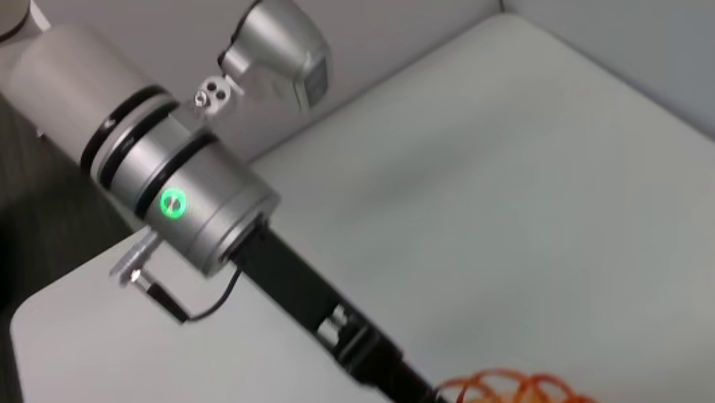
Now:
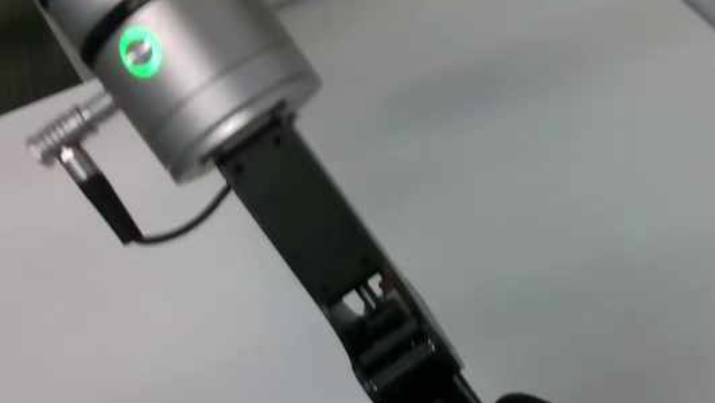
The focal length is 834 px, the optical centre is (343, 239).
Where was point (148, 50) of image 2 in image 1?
[175, 201]
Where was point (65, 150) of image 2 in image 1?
[134, 273]
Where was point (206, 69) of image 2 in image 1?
[212, 205]
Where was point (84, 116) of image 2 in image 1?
[142, 249]
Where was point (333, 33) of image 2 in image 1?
[318, 147]
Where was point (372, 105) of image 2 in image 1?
[358, 197]
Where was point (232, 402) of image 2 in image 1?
out of view
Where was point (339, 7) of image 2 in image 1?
[319, 126]
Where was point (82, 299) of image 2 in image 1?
[160, 394]
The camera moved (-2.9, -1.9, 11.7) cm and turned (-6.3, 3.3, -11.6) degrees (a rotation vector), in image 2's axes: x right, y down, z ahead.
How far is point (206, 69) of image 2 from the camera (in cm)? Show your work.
In image 1: (212, 205)
Lens distortion: small
With the camera's turn undone = (212, 205) rotated by (6.3, -3.3, 11.6) degrees = (180, 81)
Shift in x = 180 - 206 = -26 px
Pixels from centre = 180 - 343 = -163 px
Depth = (focal length · move right - pixels from centre · move ahead) / shift = (834 · (-2.9) - (-163) · 11.7) / (-26) = (-2418.6 - (-1907.1)) / (-26) = -511.5 / (-26) = 19.7 cm
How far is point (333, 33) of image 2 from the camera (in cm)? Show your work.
In image 1: (318, 147)
Lens distortion: small
With the camera's turn undone = (318, 147) rotated by (6.3, -3.3, 11.6) degrees = (298, 45)
Shift in x = 298 - 333 = -35 px
Pixels from centre = 298 - 343 = -45 px
Depth = (focal length · move right - pixels from centre · move ahead) / shift = (834 · (-2.9) - (-45) · 11.7) / (-35) = (-2418.6 - (-526.5)) / (-35) = -1892.1 / (-35) = 54.1 cm
